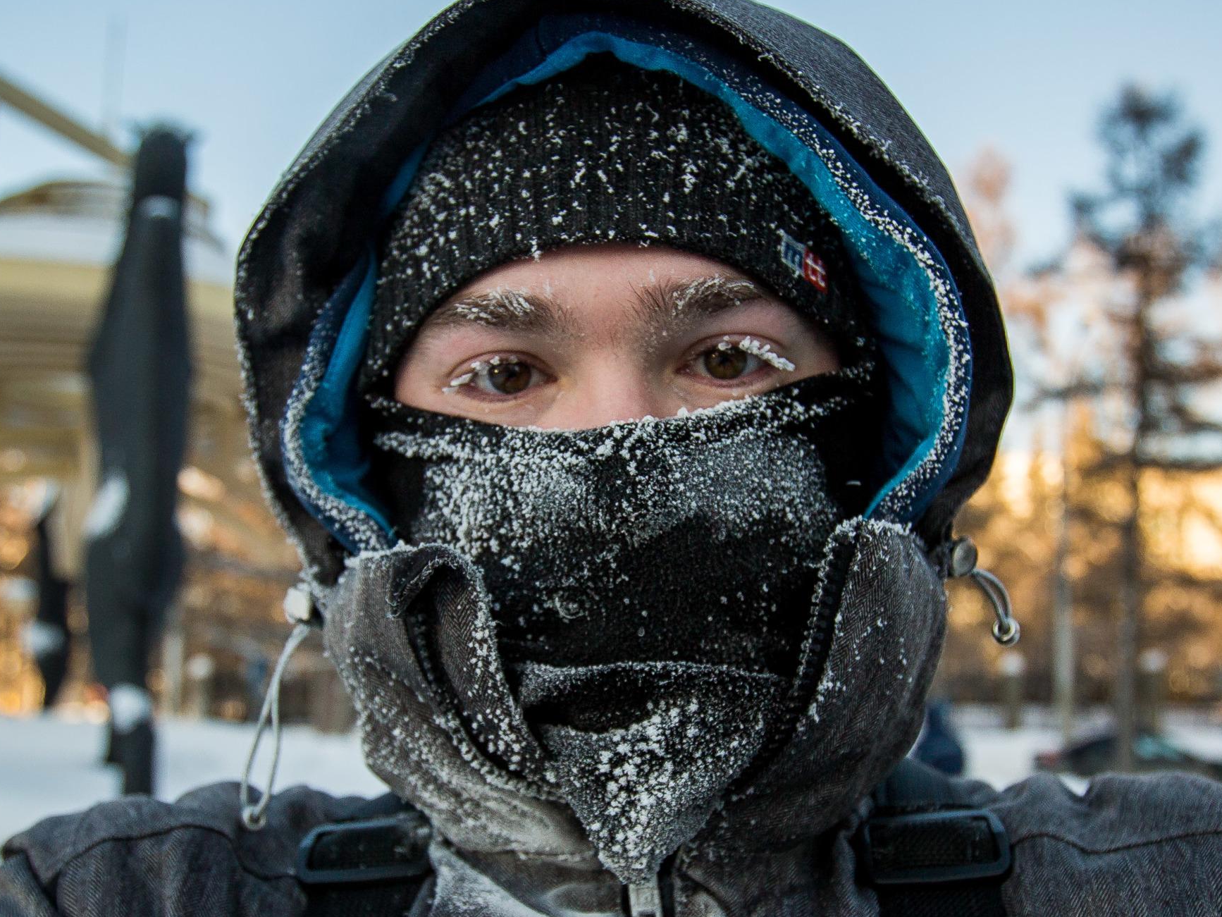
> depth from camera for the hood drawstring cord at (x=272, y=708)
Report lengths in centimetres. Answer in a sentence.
The hood drawstring cord at (x=272, y=708) is at a depth of 50.7 centimetres.
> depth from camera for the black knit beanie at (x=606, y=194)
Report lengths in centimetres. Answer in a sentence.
The black knit beanie at (x=606, y=194) is at a depth of 49.3 centimetres.
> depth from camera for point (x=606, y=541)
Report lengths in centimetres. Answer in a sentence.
Point (x=606, y=541) is at a depth of 44.7 centimetres.
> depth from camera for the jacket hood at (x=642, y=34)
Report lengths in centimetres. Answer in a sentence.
The jacket hood at (x=642, y=34) is at a depth of 51.5 centimetres.
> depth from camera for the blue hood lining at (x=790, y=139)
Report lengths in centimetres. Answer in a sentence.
The blue hood lining at (x=790, y=139) is at a depth of 50.9 centimetres.
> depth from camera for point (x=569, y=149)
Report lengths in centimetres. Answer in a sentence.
Point (x=569, y=149) is at a depth of 50.7 centimetres.
